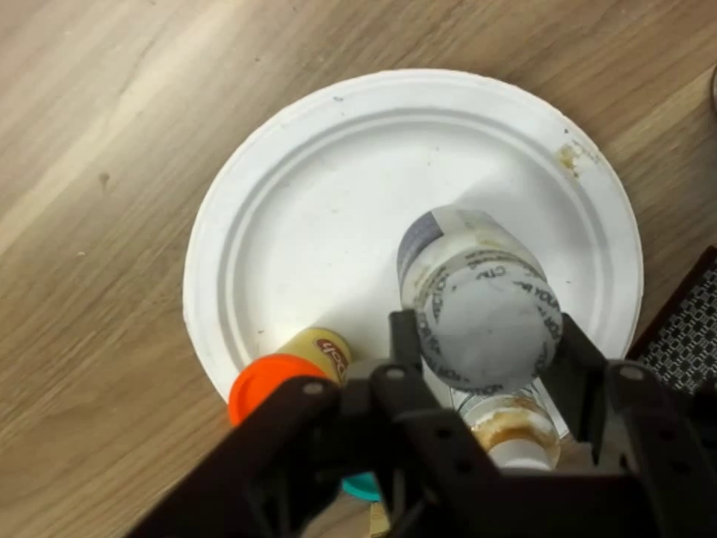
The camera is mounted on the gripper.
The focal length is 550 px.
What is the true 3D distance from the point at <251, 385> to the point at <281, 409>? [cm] I'd say 14.0 cm.
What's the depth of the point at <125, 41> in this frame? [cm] The camera is 24.7 cm from the point at <125, 41>.
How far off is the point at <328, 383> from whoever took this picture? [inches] About 4.8 in.
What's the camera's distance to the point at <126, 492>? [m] About 0.334 m from the camera.
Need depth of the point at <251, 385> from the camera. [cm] Around 24.5 cm.
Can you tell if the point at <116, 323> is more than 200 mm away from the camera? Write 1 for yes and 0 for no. 1
